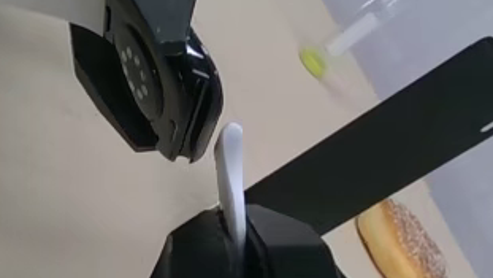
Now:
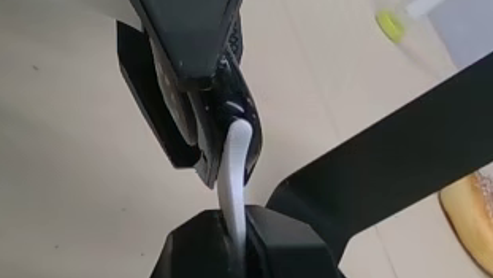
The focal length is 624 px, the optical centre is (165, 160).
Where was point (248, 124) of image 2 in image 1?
moved
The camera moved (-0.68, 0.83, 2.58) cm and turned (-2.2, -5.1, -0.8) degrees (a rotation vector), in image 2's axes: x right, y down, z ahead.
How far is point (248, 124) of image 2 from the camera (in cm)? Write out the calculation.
Match in image 1: it moved, so can't triangulate
Depth ≈ 9.3 cm
